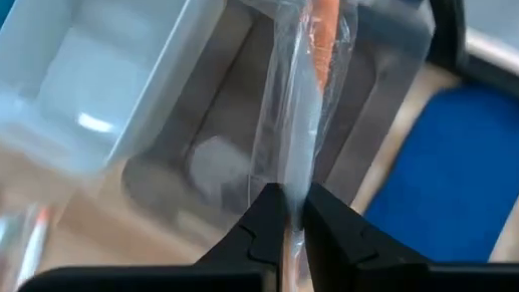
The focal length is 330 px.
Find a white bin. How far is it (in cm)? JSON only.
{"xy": [70, 88], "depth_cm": 29.8}
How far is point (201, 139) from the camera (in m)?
0.289
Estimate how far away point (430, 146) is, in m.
0.270
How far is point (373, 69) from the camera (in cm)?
28.2
